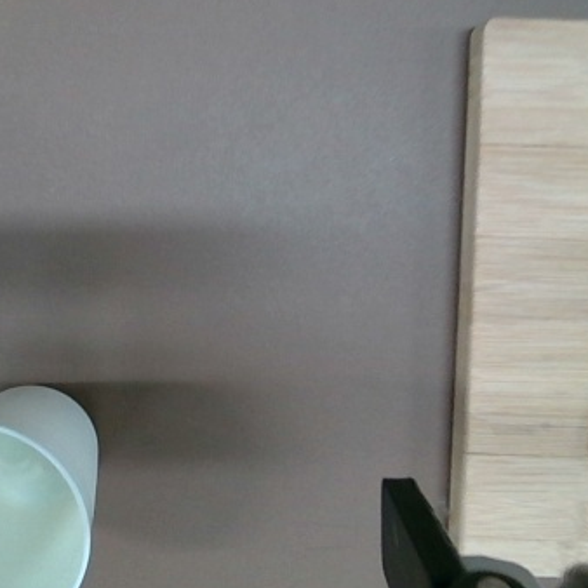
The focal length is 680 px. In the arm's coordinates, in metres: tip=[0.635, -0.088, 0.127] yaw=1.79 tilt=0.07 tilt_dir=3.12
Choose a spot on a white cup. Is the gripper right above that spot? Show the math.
White cup: at (35, 573)
Where the gripper would land: (194, 367)
Offset right in the picture ~ -0.058 m
Offset up in the picture ~ -0.061 m
Picture right, in the arm's axes = (cos(yaw), sin(yaw)) = (cos(1.79), sin(1.79)) = (-0.217, 0.976)
Picture up, in the arm's axes = (-sin(yaw), cos(yaw)) = (-0.976, -0.217)
Move = offset right * picture right + offset up * picture up = -0.058 * (-0.217, 0.976) + (-0.061) * (-0.976, -0.217) = (0.072, -0.043) m
New position = tip + move = (0.635, -0.088) + (0.072, -0.043) = (0.707, -0.131) m
Length of the move = sqrt(0.072**2 + (-0.043)**2) = 0.084 m
Lined up (within 0.02 m)? 0.084 >= 0.02, so no
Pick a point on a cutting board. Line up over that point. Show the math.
Cutting board: at (576, 101)
Where the gripper would land: (194, 367)
Offset right in the picture ~ 0.161 m
Offset up in the picture ~ 0.111 m
Picture right, in the arm's axes = (cos(yaw), sin(yaw)) = (cos(1.79), sin(1.79)) = (-0.217, 0.976)
Picture up, in the arm's axes = (-sin(yaw), cos(yaw)) = (-0.976, -0.217)
Move = offset right * picture right + offset up * picture up = 0.161 * (-0.217, 0.976) + 0.111 * (-0.976, -0.217) = (-0.143, 0.133) m
New position = tip + move = (0.635, -0.088) + (-0.143, 0.133) = (0.492, 0.045) m
Length of the move = sqrt((-0.143)**2 + 0.133**2) = 0.195 m
Lined up to begin with (within 0.02 m)? 0.195 >= 0.02, so no
